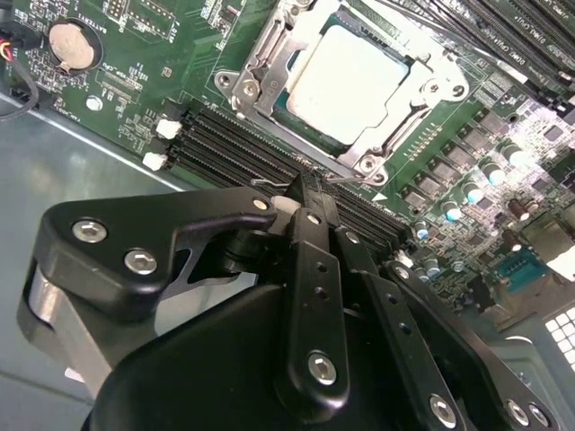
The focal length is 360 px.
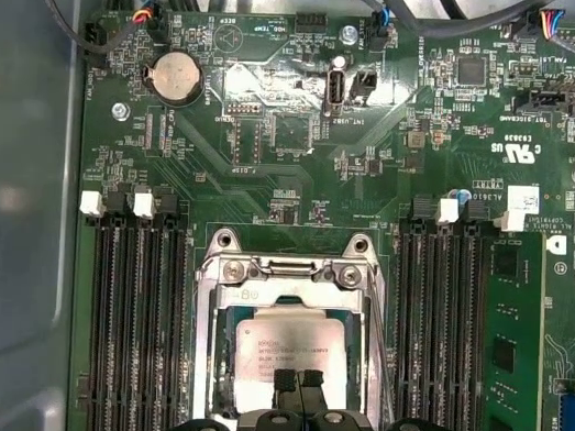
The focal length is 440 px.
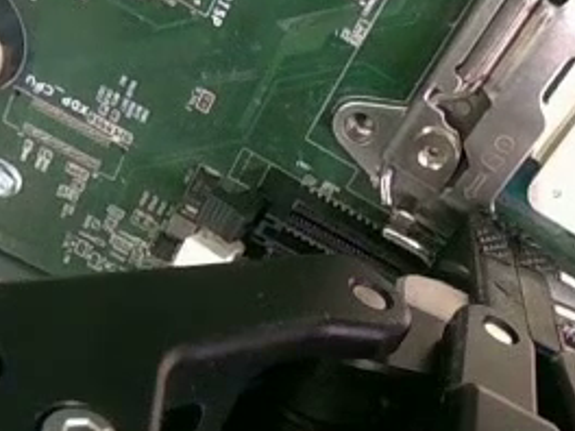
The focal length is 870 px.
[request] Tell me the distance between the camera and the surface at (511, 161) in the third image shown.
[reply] Close to 14 cm.
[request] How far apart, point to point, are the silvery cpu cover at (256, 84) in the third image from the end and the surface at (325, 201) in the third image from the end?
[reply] Somewhere around 7 cm.
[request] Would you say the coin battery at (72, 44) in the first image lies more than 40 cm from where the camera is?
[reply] nope
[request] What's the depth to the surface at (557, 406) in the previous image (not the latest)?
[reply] Depth: 18 cm.
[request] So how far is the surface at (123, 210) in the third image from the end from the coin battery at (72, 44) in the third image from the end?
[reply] ~12 cm
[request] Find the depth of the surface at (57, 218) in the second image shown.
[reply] 17 cm, roughly.
